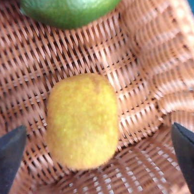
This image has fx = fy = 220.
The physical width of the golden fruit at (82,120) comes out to 5.2 cm.
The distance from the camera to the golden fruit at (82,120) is 15.0 cm.
